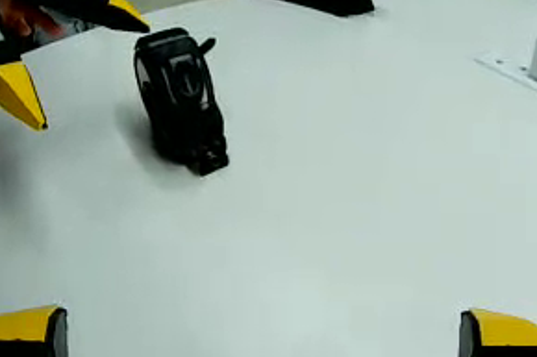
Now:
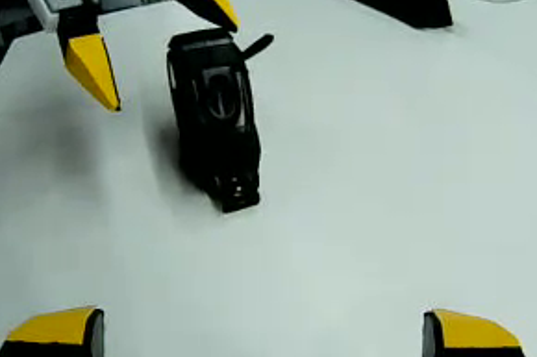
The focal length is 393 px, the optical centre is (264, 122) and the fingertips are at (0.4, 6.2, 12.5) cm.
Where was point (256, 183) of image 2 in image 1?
[224, 147]
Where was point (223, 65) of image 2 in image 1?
[185, 54]
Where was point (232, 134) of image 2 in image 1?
[199, 109]
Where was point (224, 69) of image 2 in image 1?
[187, 56]
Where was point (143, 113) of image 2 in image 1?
[113, 109]
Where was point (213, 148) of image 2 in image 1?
[187, 122]
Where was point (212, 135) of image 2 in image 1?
[184, 114]
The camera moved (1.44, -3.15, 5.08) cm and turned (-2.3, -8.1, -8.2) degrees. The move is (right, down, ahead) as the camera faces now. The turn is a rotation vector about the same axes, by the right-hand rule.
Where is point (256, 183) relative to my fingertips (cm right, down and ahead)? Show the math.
Match in image 1: (224, 147)
Lens distortion: small
Without the rotation = (224, 147) rotated by (2.3, 8.1, 8.2) degrees = (278, 129)
Parallax in y = 129 - 183 = -54 px
Pixels from centre = 129 - 122 = 7 px
Depth = (focal length * move down - pixels from centre * move ahead) / parallax = (393 * (-3.15) - 7 * 5.08) / (-54) = (-1237.95 - 35.56) / (-54) = -1273.51 / (-54) = 23.6 cm
Right of the camera = (x - centre x) * depth / focal length = (256 - 264) * 23.6 / 393 = -0.5 cm
Down from the camera = (y - centre y) * depth / focal length = (183 - 122) * 23.6 / 393 = 3.7 cm
From the fingertips = (right, down, depth) - fingertips = (-0.5, 3.7, 23.6) - (0.4, 6.2, 12.5) = (-0.9, -2.5, 11.1) cm
If I closed now, would that point be between the fingertips? no
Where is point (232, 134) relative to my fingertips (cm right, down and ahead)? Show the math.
Match in image 1: (199, 109)
Lens distortion: small
Without the rotation = (199, 109) rotated by (2.3, 8.1, 8.2) degrees = (258, 88)
Parallax in y = 88 - 134 = -46 px
Pixels from centre = 88 - 122 = -34 px
Depth = (focal length * move down - pixels from centre * move ahead) / parallax = (393 * (-3.15) - (-34) * 5.08) / (-46) = (-1237.95 - (-172.72)) / (-46) = -1065.23 / (-46) = 23.2 cm
Right of the camera = (x - centre x) * depth / focal length = (232 - 264) * 23.2 / 393 = -1.9 cm
Down from the camera = (y - centre y) * depth / focal length = (134 - 122) * 23.2 / 393 = 0.7 cm
From the fingertips = (right, down, depth) - fingertips = (-1.9, 0.7, 23.2) - (0.4, 6.2, 12.5) = (-2.3, -5.5, 10.7) cm
If I closed now, would that point be between the fingertips? no
